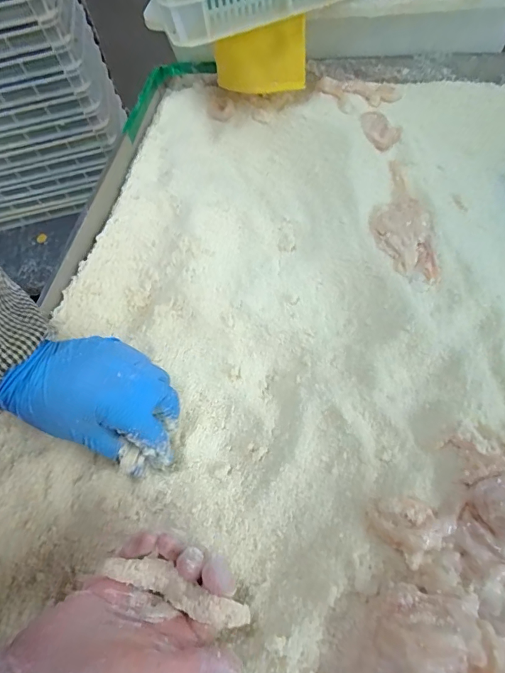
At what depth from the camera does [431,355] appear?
385 millimetres

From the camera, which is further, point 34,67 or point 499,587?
point 34,67

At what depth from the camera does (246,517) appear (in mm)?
338

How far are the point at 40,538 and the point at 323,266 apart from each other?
377 mm

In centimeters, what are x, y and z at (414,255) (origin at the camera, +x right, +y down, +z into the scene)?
(17.0, -8.6, 43.0)

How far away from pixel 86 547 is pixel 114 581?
0.076 m

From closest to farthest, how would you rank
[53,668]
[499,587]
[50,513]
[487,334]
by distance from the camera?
[53,668] → [499,587] → [50,513] → [487,334]

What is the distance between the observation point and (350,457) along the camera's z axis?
35.0 centimetres

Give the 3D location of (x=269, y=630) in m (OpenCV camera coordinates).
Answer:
(0.012, 0.209, 0.290)

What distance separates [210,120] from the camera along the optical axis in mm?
595

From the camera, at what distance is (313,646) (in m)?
0.278

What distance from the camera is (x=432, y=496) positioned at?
318 millimetres

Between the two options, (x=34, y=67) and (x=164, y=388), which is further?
(x=34, y=67)

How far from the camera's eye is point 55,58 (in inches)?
42.26

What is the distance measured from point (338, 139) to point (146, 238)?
0.279 m

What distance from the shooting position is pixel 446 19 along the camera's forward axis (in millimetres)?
515

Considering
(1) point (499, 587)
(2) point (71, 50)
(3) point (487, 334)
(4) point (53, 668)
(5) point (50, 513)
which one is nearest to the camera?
(4) point (53, 668)

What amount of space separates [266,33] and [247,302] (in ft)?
1.200

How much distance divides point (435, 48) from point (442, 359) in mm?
449

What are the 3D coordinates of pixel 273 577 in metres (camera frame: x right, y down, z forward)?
(0.016, 0.188, 0.319)

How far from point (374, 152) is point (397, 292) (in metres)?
0.220

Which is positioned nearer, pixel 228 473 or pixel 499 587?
pixel 499 587

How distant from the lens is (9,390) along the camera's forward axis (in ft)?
1.015
